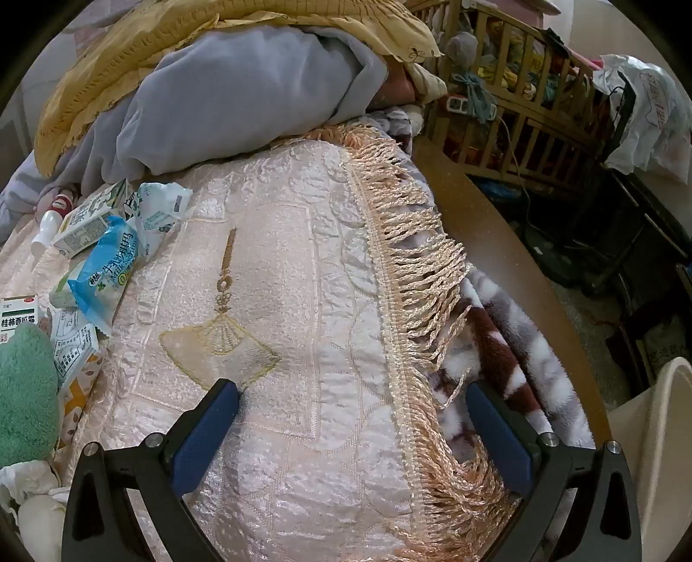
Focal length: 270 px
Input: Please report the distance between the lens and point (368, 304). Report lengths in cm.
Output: It's 11.7 cm away.
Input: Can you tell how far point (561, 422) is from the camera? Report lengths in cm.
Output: I'd say 7.4 cm.
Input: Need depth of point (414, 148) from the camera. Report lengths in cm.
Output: Approximately 25.2 cm.
